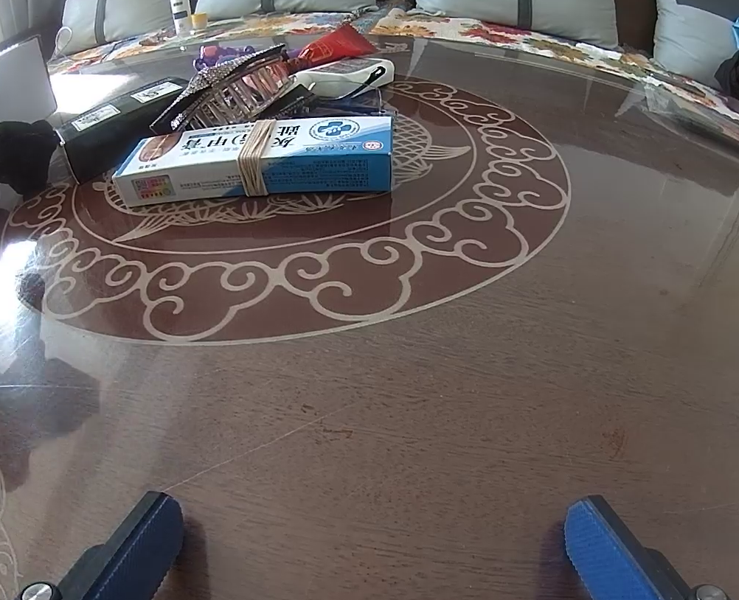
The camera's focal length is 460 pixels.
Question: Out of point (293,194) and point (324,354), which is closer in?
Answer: Looking at point (293,194) and point (324,354), what sits nearer the lens is point (324,354).

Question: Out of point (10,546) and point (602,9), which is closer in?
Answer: Looking at point (10,546) and point (602,9), what sits nearer the lens is point (10,546).

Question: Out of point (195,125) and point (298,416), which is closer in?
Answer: Looking at point (195,125) and point (298,416), what sits nearer the lens is point (298,416).

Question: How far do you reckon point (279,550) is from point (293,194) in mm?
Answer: A straight line from point (279,550) to point (293,194) would be 166 millimeters long.

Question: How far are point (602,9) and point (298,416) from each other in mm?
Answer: The 3D distance between point (602,9) and point (298,416) comes to 1358 millimeters.

